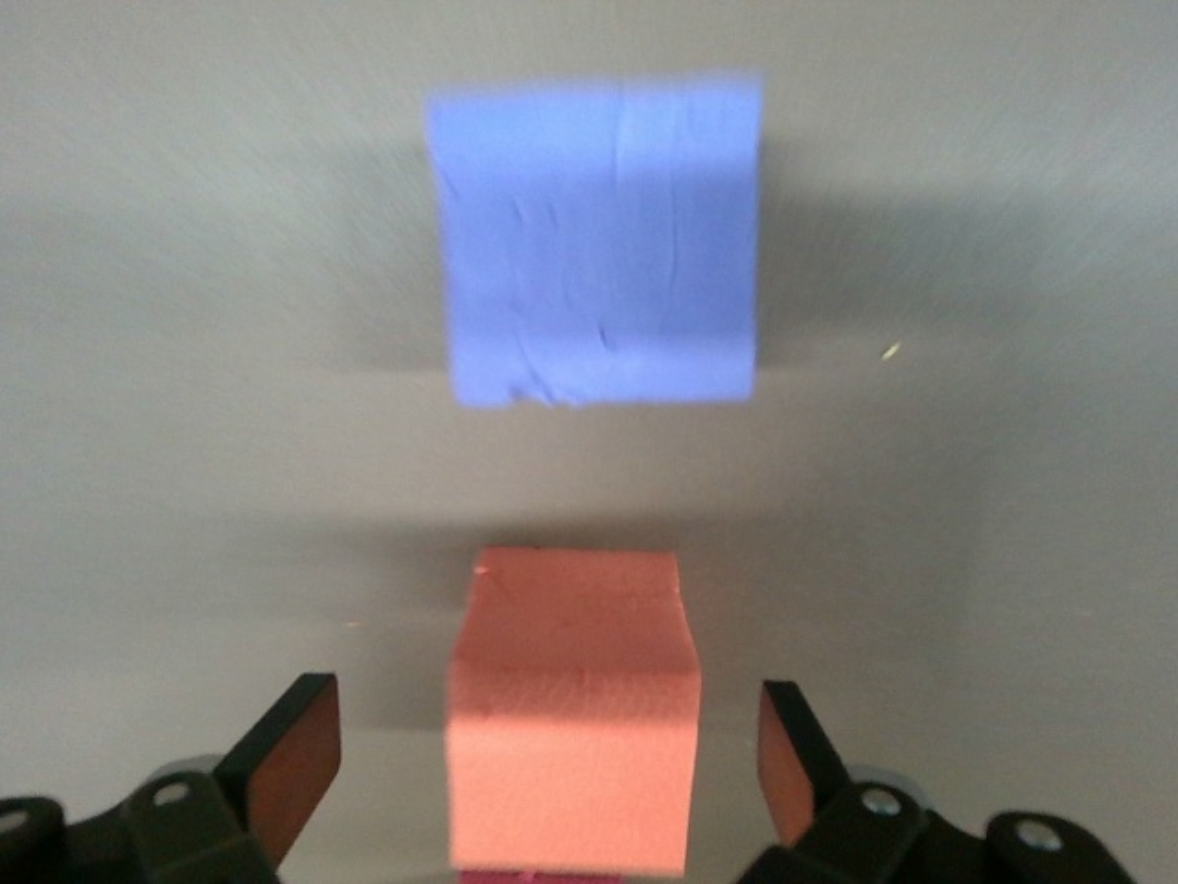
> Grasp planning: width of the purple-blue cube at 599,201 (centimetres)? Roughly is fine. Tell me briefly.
Close to 6 centimetres.
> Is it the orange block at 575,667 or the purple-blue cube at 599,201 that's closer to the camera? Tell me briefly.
the purple-blue cube
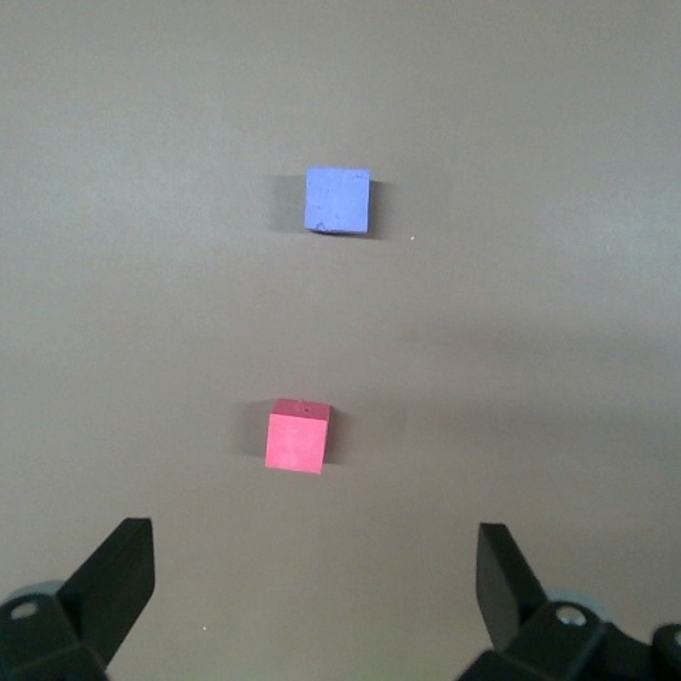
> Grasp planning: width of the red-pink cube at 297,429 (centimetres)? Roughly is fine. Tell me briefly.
Close to 6 centimetres.
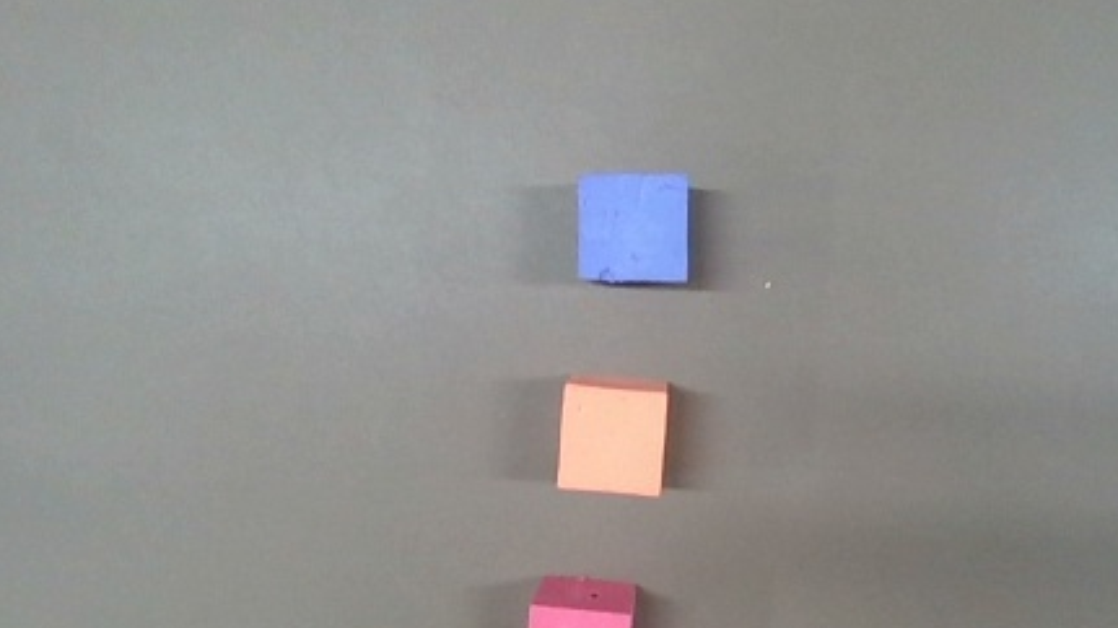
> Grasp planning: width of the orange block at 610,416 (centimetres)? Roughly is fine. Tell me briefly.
Close to 6 centimetres.
